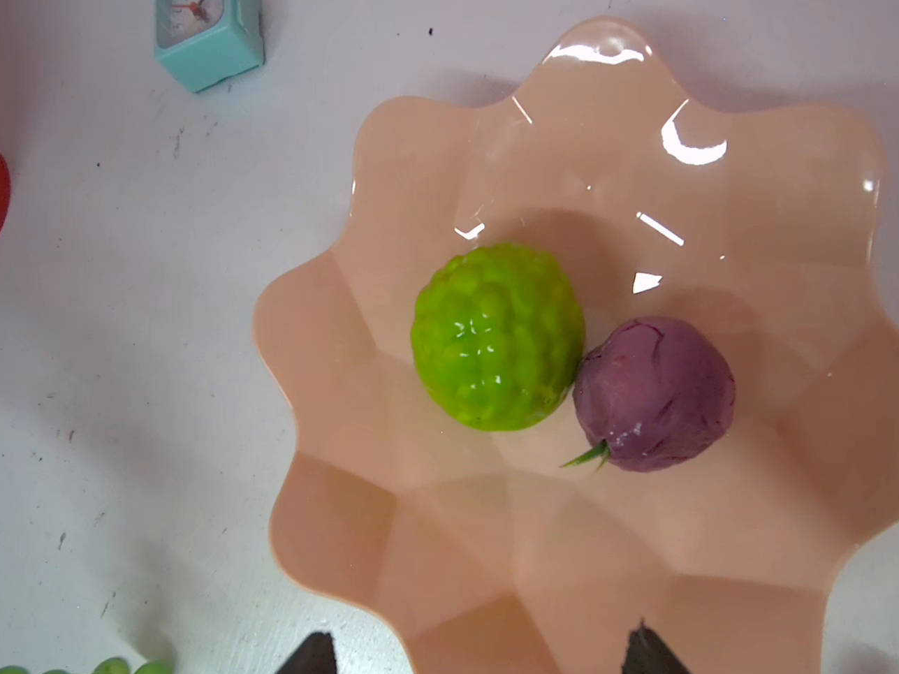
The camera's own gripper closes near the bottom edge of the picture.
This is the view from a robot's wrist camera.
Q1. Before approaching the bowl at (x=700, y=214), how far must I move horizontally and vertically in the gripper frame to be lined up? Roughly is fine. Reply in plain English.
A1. The in-plane displacement from the gripper axis to the bowl at (x=700, y=214) amounts to 9 cm to the right and 6 cm up.

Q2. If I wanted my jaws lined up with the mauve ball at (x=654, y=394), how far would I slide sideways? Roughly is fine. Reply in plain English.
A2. My estimate is 6 cm to the right.

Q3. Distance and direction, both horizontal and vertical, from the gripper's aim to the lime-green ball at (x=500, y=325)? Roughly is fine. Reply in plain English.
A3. You'd go 1 cm to the right and 3 cm up.

